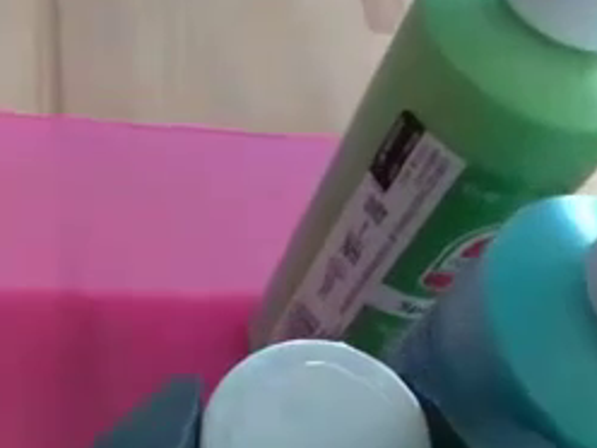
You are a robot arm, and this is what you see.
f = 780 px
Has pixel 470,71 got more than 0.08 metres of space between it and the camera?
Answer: yes
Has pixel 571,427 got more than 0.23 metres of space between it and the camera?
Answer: no
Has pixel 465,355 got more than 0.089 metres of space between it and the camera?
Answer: yes
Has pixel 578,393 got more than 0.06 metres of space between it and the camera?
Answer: yes
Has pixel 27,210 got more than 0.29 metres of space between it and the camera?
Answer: no
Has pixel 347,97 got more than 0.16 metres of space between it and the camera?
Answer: yes
